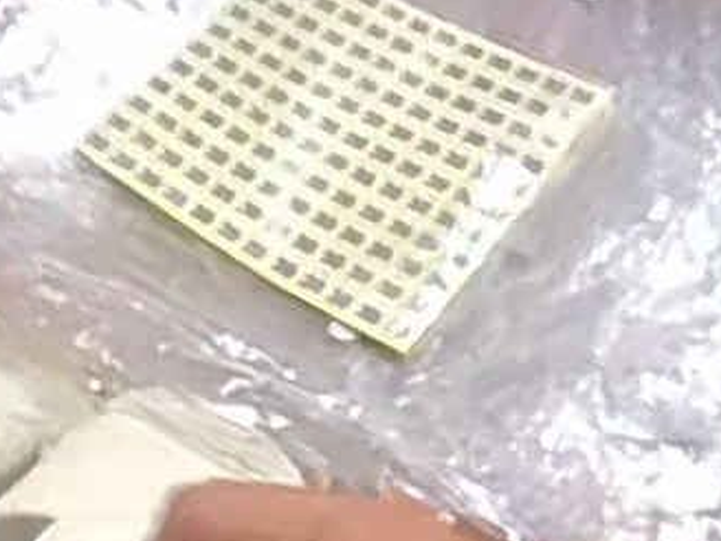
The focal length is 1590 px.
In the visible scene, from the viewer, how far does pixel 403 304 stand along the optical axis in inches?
24.79

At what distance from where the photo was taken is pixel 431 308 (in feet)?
2.064

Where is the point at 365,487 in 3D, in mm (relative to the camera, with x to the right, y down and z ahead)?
(2, 79, 578)

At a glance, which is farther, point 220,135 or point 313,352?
point 220,135

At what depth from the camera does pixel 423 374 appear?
0.610 meters

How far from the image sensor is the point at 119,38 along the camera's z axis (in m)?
0.703

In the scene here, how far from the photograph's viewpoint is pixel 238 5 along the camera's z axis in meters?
0.720

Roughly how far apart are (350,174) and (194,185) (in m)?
0.066

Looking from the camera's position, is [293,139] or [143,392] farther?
[293,139]

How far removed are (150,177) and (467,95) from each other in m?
0.143

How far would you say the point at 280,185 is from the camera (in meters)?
0.664

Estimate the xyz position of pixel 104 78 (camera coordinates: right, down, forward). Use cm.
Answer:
(-11.1, -8.3, 68.5)

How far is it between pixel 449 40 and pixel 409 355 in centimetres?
16.8

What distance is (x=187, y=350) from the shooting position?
589 millimetres

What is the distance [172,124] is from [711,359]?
0.246 m

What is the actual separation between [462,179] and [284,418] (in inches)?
5.61

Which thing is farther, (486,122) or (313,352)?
(486,122)

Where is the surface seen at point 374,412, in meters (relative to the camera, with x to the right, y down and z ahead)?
(0.005, 0.054, 0.598)

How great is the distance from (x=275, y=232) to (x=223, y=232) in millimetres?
22

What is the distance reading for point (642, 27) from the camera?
703mm

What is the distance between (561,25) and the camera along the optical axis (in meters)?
0.705
